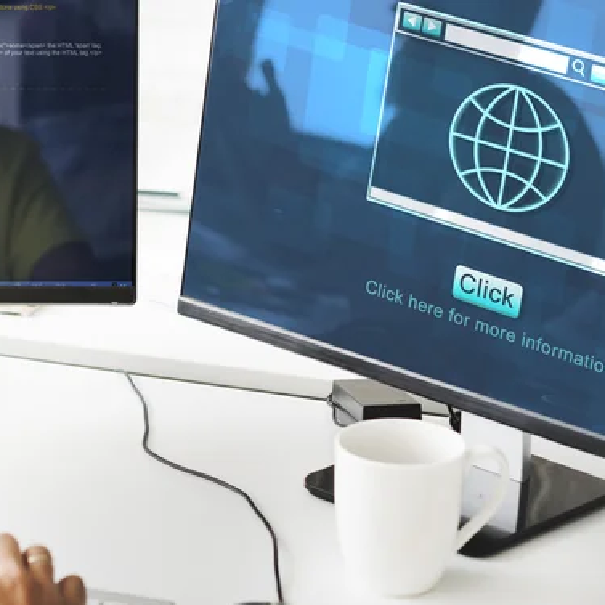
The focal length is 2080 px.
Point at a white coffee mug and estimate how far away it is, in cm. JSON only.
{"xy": [405, 503], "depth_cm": 146.8}
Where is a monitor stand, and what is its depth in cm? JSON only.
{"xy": [525, 490], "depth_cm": 163.4}
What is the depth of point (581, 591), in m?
1.51
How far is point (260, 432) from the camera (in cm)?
179.9
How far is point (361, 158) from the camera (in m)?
1.59
